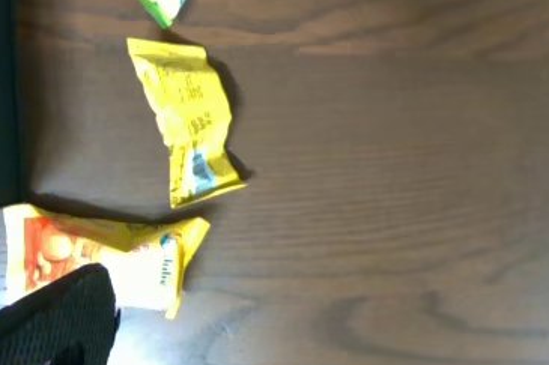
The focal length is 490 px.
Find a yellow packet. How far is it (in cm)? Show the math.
Location: (57, 242)
Edge pixels: (7, 254), (184, 268)
Apparent size = √((184 − 7)² + (268 − 254)²) = 178 px
Real size ≈ 10.4 cm
Distance from the camera = focal length × real size ÷ apparent size = 490 × 10.4 ÷ 178 = 28.6 cm
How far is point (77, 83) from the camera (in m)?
0.329
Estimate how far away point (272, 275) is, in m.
0.347
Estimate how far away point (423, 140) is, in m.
0.378
